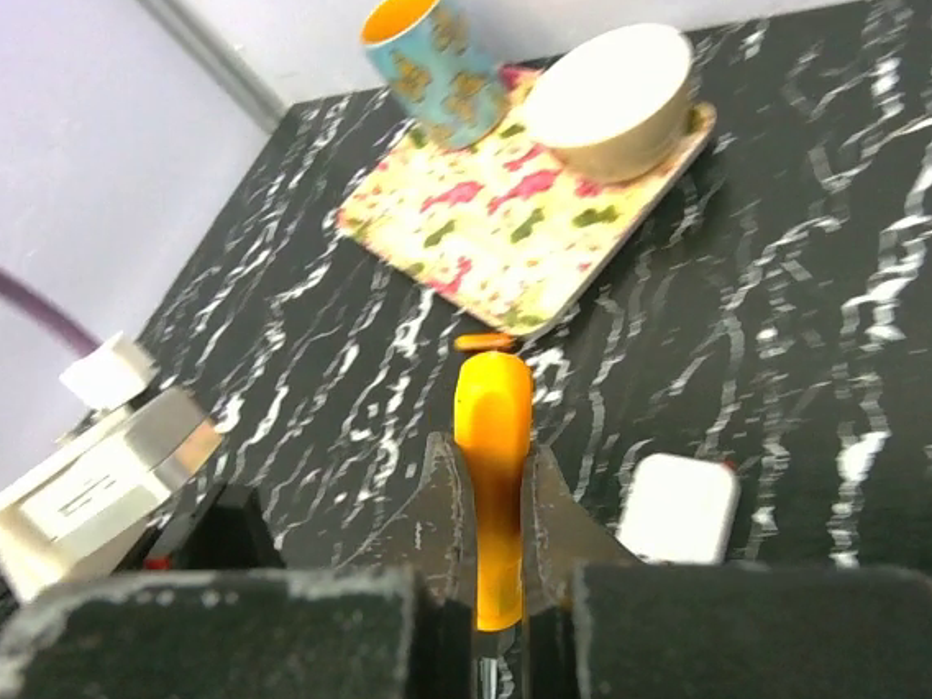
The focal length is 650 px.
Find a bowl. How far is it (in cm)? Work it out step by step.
Position in the image: (606, 109)
Opposite edges: (567, 163), (673, 28)
Size in pixels = sqrt((673 - 567)^2 + (163 - 28)^2) = 172 px
Physical size ≈ 11.7 cm
Distance from the camera = focal length * physical size / size in pixels = 650 * 11.7 / 172 = 44.2 cm
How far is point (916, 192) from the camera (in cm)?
35.7
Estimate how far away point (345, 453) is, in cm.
46.6
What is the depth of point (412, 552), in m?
0.086
